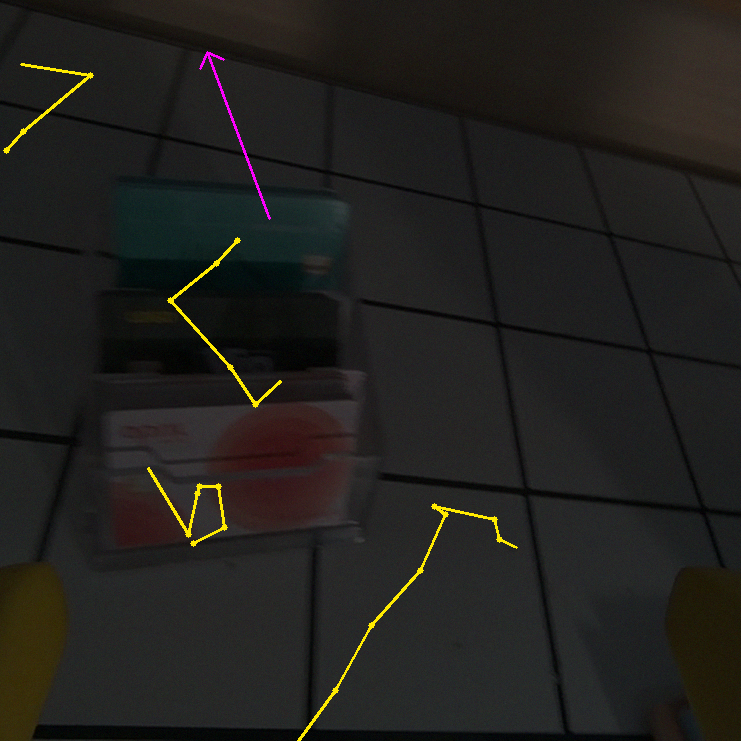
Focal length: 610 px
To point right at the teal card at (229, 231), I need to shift 5.2cm left and 1.6cm up.
